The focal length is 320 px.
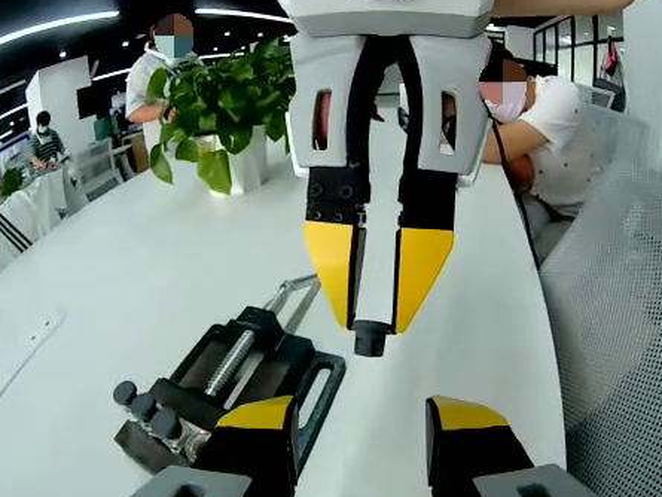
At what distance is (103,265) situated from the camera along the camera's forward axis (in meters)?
0.447

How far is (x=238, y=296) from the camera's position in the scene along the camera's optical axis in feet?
1.098

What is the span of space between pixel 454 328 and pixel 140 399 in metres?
0.252

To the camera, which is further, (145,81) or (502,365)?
(145,81)

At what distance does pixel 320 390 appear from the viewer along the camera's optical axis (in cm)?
21.9

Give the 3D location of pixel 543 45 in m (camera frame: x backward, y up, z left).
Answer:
(-3.560, 3.502, -3.434)

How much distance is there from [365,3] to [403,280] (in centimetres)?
11.0

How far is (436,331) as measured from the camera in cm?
25.9

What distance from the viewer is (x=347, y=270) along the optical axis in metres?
0.133

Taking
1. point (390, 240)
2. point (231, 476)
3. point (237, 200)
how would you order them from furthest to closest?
point (237, 200) → point (390, 240) → point (231, 476)

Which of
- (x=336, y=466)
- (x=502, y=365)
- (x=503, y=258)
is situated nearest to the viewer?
(x=336, y=466)

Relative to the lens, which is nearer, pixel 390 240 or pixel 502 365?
pixel 502 365

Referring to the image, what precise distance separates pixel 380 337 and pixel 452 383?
120 mm

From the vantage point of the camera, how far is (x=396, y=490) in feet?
0.482

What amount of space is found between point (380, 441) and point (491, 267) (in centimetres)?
23.5

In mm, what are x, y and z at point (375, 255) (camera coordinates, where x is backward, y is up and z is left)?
(-372, -8, -53)

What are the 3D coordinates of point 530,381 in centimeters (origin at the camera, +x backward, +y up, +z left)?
(-19.3, -10.3, -15.4)

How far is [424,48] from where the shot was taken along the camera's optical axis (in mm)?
106

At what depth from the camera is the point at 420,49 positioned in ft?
0.351

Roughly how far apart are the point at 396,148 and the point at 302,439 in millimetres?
751

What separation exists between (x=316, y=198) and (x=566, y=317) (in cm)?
26.2

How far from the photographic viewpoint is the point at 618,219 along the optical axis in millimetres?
195

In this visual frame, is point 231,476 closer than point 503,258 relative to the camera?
Yes
